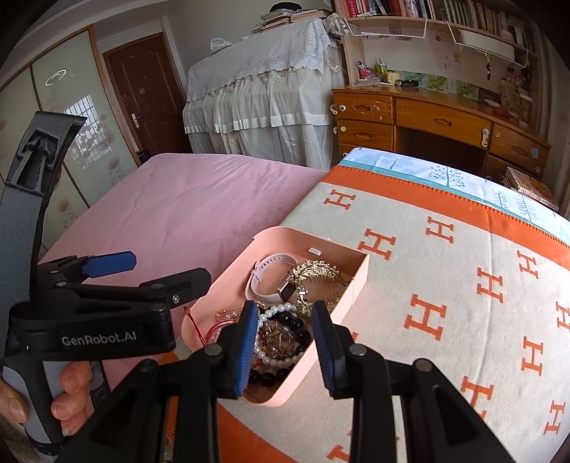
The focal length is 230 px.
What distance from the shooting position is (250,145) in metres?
1.51

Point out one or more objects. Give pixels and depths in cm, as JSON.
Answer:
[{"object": "pink watch", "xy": [271, 260], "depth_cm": 28.7}, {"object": "pink tray", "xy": [357, 286], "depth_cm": 21.5}]

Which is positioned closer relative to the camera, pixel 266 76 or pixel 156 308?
pixel 156 308

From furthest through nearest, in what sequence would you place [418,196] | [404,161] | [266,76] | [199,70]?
[199,70]
[266,76]
[404,161]
[418,196]

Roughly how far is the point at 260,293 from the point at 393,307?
0.16 metres

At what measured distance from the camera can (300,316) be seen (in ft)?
0.73

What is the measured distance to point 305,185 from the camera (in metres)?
0.66

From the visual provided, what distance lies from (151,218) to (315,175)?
0.63 metres

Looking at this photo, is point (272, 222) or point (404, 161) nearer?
point (404, 161)

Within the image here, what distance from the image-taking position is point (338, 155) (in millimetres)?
1332

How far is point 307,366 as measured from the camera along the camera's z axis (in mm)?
175

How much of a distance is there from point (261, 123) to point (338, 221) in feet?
4.09

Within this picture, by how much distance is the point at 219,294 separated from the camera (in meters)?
0.24

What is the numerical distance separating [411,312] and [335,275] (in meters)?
0.10

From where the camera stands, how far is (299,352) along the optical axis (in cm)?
18.9

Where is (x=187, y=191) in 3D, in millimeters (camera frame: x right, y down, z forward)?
(-389, -163, 833)

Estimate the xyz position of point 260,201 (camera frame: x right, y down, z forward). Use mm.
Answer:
(-72, -87, 653)

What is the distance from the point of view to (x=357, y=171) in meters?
0.43
